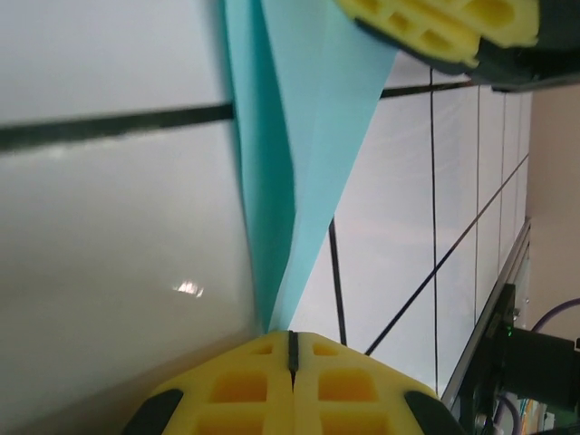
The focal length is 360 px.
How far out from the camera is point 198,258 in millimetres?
78

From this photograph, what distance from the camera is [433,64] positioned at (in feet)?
0.386

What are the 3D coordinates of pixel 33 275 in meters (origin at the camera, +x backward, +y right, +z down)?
(-0.054, -0.039, 0.008)

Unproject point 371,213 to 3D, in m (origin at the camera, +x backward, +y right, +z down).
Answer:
(-0.139, 0.032, -0.002)

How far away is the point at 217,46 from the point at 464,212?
22.1 centimetres

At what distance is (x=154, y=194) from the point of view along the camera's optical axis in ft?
0.226

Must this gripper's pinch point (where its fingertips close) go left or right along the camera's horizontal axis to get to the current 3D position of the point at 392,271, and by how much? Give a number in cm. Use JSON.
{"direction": "right", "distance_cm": 4.5}

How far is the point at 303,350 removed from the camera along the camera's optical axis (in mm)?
80

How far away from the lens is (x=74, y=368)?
6.0cm

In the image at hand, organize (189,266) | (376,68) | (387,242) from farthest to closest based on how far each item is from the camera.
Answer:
(387,242)
(376,68)
(189,266)

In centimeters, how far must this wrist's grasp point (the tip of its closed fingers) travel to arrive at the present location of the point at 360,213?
5.9

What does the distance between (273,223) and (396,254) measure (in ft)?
0.279

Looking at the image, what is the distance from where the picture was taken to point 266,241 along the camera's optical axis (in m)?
0.094

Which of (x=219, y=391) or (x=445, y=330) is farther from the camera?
(x=445, y=330)

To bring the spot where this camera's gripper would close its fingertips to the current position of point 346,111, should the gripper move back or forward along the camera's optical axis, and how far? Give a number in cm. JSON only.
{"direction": "forward", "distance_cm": 2.4}

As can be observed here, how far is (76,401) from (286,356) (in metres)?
0.039

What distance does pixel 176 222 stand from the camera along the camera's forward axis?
0.073 m

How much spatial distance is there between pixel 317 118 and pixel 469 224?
7.94 inches

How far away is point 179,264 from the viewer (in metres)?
0.074

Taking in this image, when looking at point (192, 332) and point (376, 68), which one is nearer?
point (192, 332)

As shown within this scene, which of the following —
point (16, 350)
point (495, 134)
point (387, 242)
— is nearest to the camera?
point (16, 350)

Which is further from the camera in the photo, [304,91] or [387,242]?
[387,242]

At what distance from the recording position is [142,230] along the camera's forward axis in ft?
0.222

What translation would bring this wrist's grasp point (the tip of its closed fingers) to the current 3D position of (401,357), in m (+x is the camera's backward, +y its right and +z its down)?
(-0.083, 0.055, 0.034)

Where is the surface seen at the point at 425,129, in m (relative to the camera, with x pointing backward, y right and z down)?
(-0.177, 0.068, -0.045)

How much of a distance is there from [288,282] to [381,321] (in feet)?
0.230
